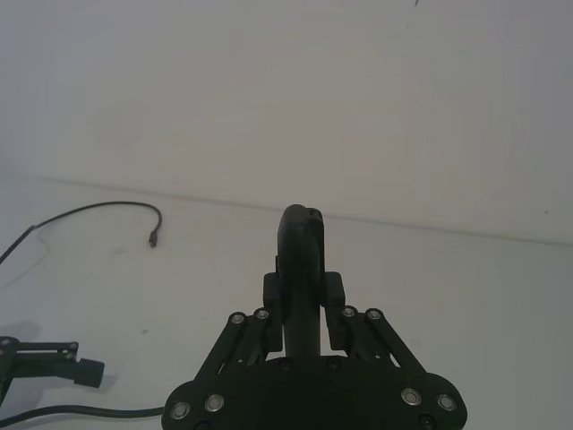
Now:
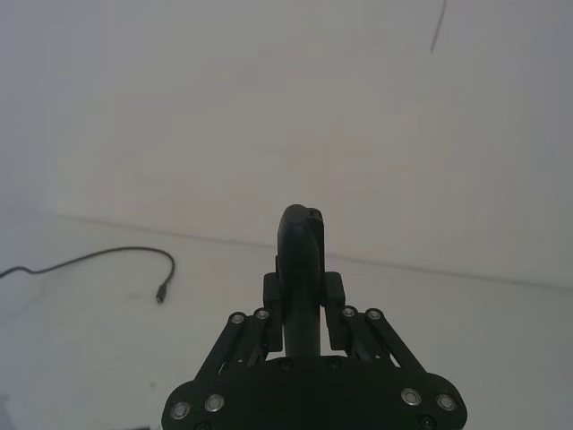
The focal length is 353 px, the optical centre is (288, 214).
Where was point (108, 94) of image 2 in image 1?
[84, 41]
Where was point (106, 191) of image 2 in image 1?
[86, 146]
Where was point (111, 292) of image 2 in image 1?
[99, 244]
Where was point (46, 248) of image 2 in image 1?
[28, 204]
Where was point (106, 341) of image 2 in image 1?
[98, 288]
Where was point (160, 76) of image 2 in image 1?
[139, 22]
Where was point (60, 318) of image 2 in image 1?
[50, 268]
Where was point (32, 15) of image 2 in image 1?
out of view
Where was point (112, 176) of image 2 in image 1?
[92, 131]
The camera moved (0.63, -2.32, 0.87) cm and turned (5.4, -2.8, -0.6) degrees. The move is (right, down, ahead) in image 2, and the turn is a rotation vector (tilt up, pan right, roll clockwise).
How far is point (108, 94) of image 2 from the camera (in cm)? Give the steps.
In image 1: (84, 41)
Lens distortion: small
Corrected for the turn = (84, 41) rotated by (-5.4, 2.8, 0.6) degrees = (115, 82)
Shift in y = 82 - 94 = -12 px
Pixels from centre = 82 - 214 = -132 px
Depth = (focal length * move down - pixels from centre * move ahead) / shift = (353 * (-2.32) - (-132) * 0.87) / (-12) = (-818.96 - (-114.84)) / (-12) = -704.12 / (-12) = 58.7 cm
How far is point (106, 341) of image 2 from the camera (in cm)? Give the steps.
In image 1: (98, 288)
Lens distortion: small
Corrected for the turn = (98, 288) rotated by (-5.4, 2.8, 0.6) degrees = (115, 319)
Shift in y = 319 - 341 = -22 px
Pixels from centre = 319 - 214 = 105 px
Depth = (focal length * move down - pixels from centre * move ahead) / shift = (353 * (-2.32) - 105 * 0.87) / (-22) = (-818.96 - 91.35) / (-22) = -910.31 / (-22) = 41.4 cm
